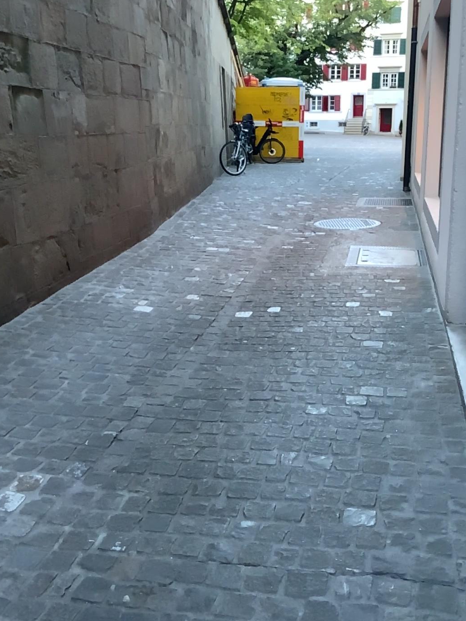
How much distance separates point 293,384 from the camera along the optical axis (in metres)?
3.32

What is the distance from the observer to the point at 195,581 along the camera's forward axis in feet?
6.67

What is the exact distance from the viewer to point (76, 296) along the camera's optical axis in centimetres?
471

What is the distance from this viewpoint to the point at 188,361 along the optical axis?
3660mm

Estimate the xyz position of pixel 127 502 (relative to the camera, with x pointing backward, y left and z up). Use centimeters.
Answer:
(-243, 34, -63)

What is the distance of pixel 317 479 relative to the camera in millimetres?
2507

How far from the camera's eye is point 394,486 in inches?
95.6

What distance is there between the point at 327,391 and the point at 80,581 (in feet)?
4.83

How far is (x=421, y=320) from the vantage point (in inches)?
162

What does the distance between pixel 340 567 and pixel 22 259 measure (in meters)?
3.02

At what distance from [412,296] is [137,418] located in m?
2.21

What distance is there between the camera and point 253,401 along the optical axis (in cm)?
317

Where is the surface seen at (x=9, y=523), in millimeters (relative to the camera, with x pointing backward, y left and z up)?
(-2347, 698, -662)

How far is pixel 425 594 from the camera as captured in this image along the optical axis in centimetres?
192

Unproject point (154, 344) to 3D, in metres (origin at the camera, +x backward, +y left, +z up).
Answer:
(-3.90, 0.42, -0.18)

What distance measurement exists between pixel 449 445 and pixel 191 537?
1.03 m
